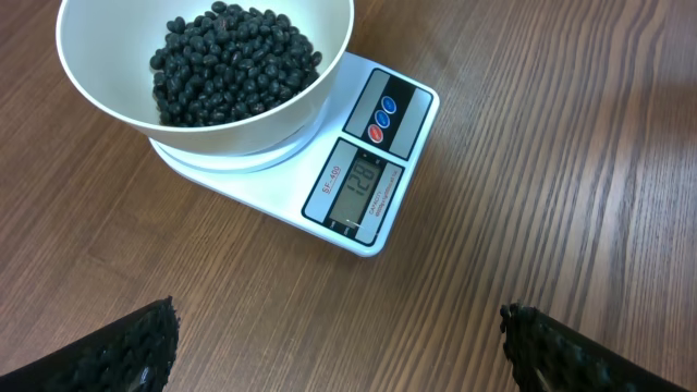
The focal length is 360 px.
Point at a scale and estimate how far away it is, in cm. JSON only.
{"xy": [328, 180], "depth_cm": 25.7}
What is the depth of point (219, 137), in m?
0.183
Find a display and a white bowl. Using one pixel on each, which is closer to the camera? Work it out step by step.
Display: pixel (364, 174), depth ~ 26.3 cm
White bowl: pixel (112, 32), depth ~ 23.0 cm
Compare the depths: 23.0 < 26.3
Closer: white bowl
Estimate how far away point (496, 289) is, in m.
0.258
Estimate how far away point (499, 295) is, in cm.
25.6
